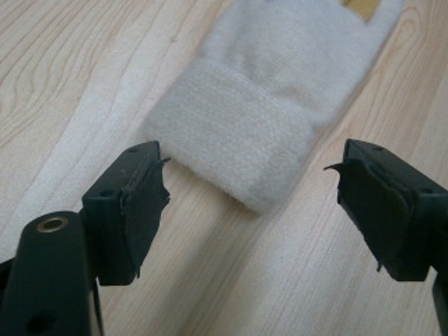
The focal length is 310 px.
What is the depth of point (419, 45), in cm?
20.4
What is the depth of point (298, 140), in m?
0.147
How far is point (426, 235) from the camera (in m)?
0.073
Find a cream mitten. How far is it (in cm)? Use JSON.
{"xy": [240, 115], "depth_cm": 14.5}
